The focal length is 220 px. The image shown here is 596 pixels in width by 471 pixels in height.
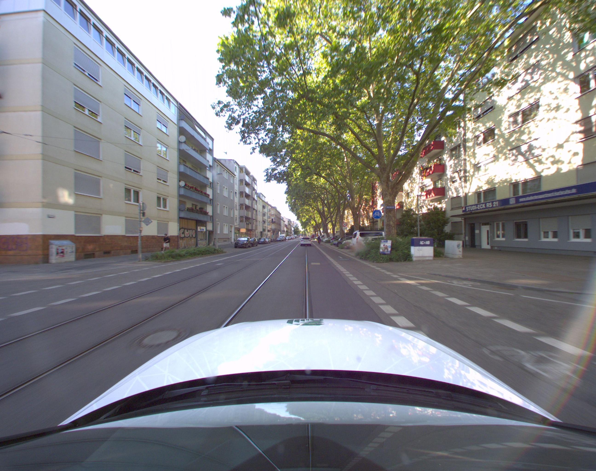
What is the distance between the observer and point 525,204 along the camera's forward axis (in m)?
15.4

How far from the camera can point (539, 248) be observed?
636 inches

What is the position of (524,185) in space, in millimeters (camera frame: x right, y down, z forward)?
(17626, -3820, 17686)

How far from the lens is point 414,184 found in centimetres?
3457

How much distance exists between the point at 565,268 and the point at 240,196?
168ft

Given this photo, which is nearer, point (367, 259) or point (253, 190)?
point (367, 259)

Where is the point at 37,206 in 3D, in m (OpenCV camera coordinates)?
(-15.23, -1.56, 12.84)

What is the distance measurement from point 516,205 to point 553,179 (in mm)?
2537

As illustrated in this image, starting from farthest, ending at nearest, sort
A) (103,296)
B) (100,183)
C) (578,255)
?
(100,183)
(578,255)
(103,296)

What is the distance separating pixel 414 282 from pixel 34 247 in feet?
65.2

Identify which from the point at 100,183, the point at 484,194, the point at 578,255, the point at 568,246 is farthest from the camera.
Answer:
the point at 484,194

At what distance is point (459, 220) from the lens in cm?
2478

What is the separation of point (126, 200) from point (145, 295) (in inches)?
704

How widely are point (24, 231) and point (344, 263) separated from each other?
18481 mm

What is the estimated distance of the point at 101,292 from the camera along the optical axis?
21.5 ft

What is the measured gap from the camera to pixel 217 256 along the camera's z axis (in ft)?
60.7

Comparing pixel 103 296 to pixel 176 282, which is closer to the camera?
pixel 103 296

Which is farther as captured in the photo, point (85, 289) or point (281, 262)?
point (281, 262)

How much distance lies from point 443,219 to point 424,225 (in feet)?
6.27

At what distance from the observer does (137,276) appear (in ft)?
29.6

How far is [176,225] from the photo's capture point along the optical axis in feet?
85.5

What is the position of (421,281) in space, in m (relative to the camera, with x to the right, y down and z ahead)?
(4.00, 1.58, 7.49)

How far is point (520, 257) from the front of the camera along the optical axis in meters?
13.0
